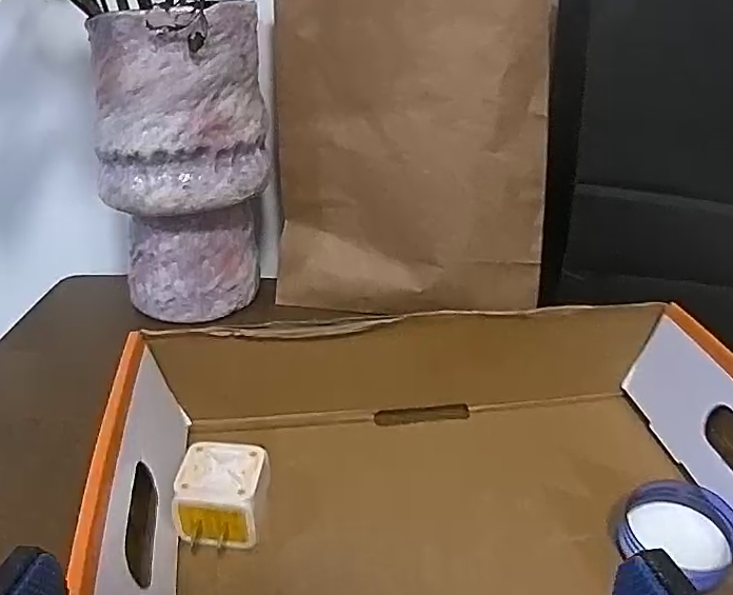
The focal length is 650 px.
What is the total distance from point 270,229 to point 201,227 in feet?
0.299

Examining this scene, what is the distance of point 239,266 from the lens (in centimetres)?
49.0

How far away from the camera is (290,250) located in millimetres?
509

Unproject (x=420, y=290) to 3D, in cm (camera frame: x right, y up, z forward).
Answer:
(4.1, 0.6, 48.7)

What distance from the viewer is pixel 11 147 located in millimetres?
541

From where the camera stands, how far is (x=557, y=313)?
1.218 feet

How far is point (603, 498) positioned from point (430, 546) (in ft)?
0.339

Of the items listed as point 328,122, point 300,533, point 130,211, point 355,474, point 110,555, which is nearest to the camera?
point 110,555

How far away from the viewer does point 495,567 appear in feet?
0.917

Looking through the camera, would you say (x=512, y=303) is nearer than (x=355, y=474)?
No

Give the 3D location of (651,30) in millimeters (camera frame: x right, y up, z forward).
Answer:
(186, 179, 372)

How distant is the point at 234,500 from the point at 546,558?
0.491ft

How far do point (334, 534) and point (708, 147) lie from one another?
1.144ft

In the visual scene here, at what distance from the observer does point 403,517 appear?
309 mm

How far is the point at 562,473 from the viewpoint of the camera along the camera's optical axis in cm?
34.0

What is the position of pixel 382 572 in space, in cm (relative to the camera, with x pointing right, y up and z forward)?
(0.8, -12.4, 27.6)

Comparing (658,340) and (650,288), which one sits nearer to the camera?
(658,340)

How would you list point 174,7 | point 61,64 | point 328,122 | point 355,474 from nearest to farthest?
point 355,474 < point 174,7 < point 328,122 < point 61,64

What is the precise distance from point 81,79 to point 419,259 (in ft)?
1.097

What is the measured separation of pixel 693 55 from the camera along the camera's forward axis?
1.228 feet

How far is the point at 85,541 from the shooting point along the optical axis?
0.196m

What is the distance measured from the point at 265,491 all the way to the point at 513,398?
17.2cm

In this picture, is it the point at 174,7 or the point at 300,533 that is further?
the point at 174,7
